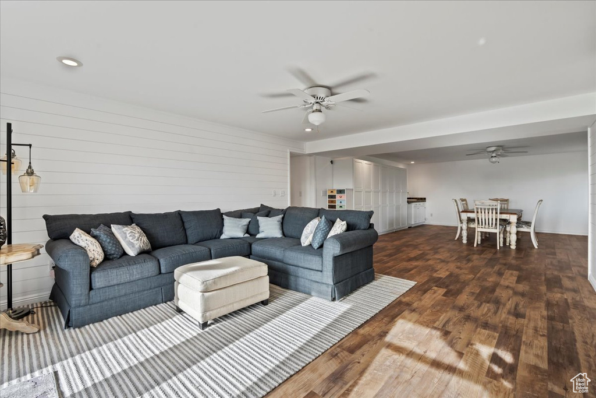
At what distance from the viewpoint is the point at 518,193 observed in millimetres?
7973

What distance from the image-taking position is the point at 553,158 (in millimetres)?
7445

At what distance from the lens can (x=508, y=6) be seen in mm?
1719

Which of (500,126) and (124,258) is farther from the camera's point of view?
(500,126)

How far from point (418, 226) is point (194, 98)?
819 cm

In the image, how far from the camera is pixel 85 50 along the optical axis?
225 cm

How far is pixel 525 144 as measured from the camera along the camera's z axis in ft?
19.9

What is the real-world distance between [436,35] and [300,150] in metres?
4.17

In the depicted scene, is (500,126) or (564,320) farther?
(500,126)

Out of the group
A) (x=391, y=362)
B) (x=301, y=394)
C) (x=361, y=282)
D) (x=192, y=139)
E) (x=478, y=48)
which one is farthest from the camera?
(x=192, y=139)

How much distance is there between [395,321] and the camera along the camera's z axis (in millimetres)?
2461

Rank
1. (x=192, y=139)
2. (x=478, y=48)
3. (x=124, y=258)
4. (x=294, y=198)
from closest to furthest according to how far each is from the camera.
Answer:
(x=478, y=48), (x=124, y=258), (x=192, y=139), (x=294, y=198)

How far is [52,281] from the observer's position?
3.07 metres

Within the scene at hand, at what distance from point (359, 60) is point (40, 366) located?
3.29 meters

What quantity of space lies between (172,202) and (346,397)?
3.46m

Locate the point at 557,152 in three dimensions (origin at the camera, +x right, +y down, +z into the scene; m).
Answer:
(6.80, -1.22, 7.23)

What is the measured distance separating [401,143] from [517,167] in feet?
17.7

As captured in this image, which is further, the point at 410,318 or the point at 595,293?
the point at 595,293

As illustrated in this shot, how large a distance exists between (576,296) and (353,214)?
251cm

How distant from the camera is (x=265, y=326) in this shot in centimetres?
239

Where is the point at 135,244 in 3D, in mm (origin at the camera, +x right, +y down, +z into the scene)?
(-1746, 487, 2961)

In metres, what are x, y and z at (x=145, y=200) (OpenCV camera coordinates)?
(-2.10, 0.02, 3.79)

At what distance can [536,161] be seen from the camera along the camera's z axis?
25.2 feet
